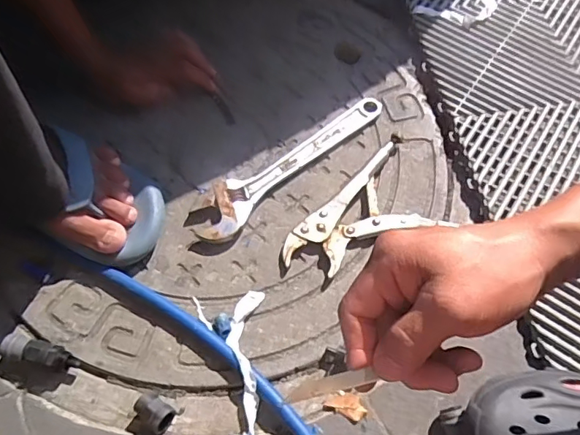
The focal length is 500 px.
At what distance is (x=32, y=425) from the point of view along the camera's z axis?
49.7 cm

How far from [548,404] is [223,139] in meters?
0.472

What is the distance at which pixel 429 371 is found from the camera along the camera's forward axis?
0.294m

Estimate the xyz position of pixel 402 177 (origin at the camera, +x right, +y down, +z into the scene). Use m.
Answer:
(0.144, -0.052, 0.642)

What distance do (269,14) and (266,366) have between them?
0.541m

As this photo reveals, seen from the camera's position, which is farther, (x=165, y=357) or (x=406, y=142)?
(x=406, y=142)

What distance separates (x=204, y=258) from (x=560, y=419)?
0.388 metres

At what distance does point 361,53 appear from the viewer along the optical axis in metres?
0.753

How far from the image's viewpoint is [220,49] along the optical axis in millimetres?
741

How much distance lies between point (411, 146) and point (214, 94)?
0.916ft

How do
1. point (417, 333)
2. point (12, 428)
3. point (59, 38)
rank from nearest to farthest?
point (417, 333) < point (12, 428) < point (59, 38)

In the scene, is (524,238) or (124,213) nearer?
(524,238)

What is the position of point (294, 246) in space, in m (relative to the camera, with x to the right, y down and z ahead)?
(0.005, 0.033, 0.578)

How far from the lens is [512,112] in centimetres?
67.5

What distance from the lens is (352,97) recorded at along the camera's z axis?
27.63 inches

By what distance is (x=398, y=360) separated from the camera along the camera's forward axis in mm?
289

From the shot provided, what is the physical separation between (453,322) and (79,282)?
0.443 m

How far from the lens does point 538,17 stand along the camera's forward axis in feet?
2.503

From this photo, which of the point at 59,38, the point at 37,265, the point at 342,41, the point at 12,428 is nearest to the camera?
the point at 12,428

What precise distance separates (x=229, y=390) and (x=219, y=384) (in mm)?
12

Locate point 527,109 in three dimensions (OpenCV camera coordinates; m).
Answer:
(0.325, -0.148, 0.679)

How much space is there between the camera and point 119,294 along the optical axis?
22.01 inches
